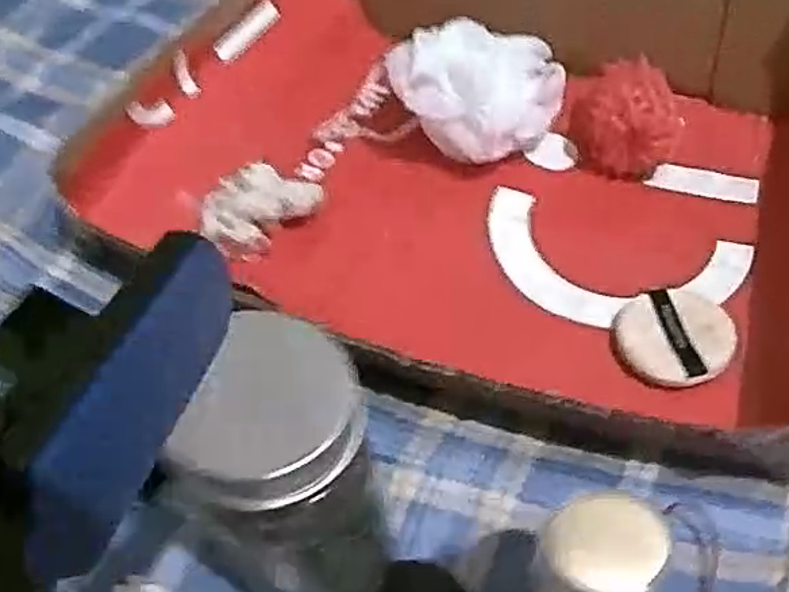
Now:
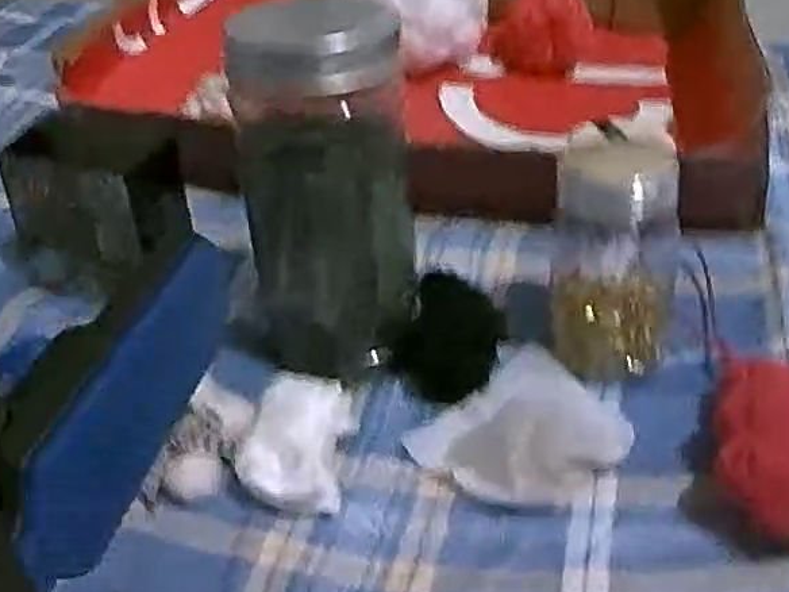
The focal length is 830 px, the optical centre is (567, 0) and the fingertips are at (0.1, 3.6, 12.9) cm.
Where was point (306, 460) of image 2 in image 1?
out of view
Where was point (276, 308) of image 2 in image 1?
[246, 557]
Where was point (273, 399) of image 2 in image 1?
out of view
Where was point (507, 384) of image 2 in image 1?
out of view
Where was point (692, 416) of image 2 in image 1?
out of view
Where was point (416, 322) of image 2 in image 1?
out of view
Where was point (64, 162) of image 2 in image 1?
[39, 345]
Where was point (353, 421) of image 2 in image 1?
out of view
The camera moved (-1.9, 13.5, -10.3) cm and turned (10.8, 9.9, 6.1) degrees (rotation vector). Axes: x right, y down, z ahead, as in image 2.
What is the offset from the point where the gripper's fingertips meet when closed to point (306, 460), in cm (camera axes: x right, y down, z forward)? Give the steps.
In image 1: out of view, so can't triangulate
Estimated depth ≈ 20.5 cm
Right of the camera ≈ -7.5 cm
Down from the camera ≈ 13.3 cm
From the fingertips = (right, down, depth) − fingertips = (-7.5, 13.3, 20.5) − (0.1, 3.6, 12.9) = (-7.6, 9.7, 7.6) cm
Would the fingertips close on that exact spot? no
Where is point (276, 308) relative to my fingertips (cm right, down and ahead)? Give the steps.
In image 1: (246, 557)
Lens distortion: too large to triangulate
Estimated depth ≈ 25.7 cm
Right of the camera ≈ -9.9 cm
Down from the camera ≈ 10.5 cm
From the fingertips = (right, down, depth) − fingertips = (-9.9, 10.5, 25.7) − (0.1, 3.6, 12.9) = (-10.0, 6.9, 12.8) cm
Would the fingertips close on that exact spot? no
